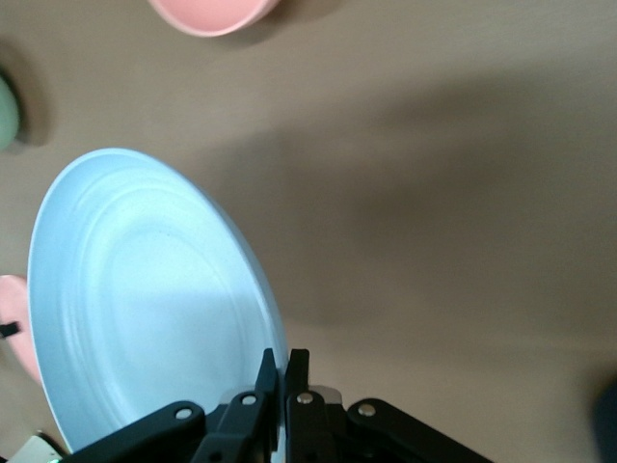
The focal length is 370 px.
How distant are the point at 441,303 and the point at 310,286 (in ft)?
0.426

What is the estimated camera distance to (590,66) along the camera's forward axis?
0.230 m

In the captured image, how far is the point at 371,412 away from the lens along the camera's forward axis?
106 mm

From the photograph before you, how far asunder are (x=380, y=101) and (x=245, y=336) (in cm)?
20.8

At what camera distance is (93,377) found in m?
0.231

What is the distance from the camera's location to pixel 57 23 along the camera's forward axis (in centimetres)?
42.2

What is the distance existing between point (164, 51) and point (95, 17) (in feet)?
0.322

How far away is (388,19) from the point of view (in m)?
0.270

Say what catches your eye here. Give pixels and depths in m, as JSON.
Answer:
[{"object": "light blue plate", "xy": [146, 299], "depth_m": 0.215}]

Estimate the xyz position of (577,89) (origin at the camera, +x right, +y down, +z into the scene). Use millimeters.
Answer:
(171, -92, 237)

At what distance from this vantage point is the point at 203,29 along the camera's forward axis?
30.3cm

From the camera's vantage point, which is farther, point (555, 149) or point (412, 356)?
point (412, 356)

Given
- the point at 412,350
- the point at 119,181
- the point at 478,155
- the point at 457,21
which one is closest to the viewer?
the point at 119,181

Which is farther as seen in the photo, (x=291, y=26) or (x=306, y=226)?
(x=306, y=226)

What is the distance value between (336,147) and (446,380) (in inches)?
9.55

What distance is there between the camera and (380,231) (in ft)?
1.093

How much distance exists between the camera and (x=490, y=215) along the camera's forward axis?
0.287 metres

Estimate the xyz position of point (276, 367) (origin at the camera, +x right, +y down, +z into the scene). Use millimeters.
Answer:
(-13, 51, 142)
